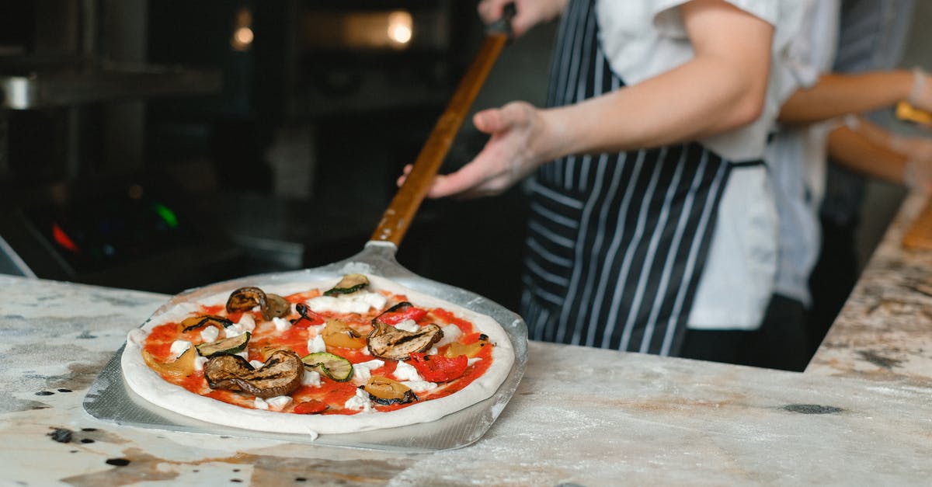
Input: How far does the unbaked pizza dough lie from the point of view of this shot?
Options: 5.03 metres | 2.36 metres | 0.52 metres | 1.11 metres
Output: 1.11 metres
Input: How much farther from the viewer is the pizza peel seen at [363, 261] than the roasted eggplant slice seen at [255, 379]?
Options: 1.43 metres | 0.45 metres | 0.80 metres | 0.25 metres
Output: 0.25 metres
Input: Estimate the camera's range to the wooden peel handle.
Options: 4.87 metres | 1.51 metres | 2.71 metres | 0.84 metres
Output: 1.51 metres
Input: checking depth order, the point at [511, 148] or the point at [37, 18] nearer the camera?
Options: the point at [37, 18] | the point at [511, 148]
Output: the point at [511, 148]
